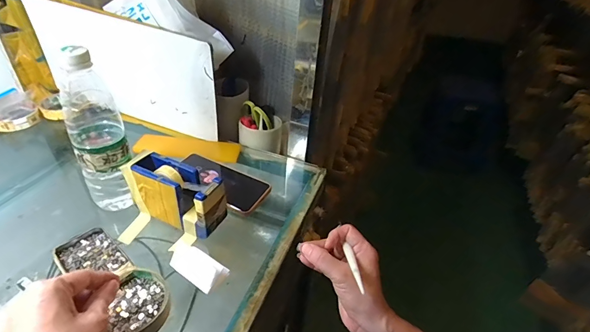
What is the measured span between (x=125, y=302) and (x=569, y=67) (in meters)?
2.052

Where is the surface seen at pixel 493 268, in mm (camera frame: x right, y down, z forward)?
(950, 489, 1620)

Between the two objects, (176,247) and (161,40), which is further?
(161,40)

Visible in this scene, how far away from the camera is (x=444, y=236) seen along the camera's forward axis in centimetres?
169.2

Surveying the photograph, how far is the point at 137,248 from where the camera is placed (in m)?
0.648

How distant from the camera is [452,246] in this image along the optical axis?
1692mm

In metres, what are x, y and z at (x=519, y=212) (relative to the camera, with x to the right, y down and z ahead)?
(1.004, 0.206, 1.507)

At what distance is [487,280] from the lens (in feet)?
5.477

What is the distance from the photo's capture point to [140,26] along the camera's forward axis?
0.573 meters

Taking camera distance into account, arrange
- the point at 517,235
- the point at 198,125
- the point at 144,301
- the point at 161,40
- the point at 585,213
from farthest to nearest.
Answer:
the point at 517,235, the point at 585,213, the point at 198,125, the point at 161,40, the point at 144,301

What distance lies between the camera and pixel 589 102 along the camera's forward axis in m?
1.259

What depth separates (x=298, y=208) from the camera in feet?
1.729

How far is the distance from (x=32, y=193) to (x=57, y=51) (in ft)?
1.033

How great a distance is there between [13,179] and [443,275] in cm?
184.9

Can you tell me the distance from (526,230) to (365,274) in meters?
1.420

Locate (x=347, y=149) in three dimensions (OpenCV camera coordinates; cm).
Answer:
(18.9, -6.1, 121.0)

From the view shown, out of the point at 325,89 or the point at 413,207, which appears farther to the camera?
the point at 413,207

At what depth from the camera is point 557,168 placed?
1.222 metres

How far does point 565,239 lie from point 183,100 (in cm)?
133.7

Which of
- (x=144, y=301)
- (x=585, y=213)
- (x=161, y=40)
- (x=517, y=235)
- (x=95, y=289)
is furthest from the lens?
(x=517, y=235)

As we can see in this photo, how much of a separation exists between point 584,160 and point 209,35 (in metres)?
1.269

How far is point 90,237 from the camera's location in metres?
0.443

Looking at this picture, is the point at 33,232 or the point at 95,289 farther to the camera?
the point at 33,232
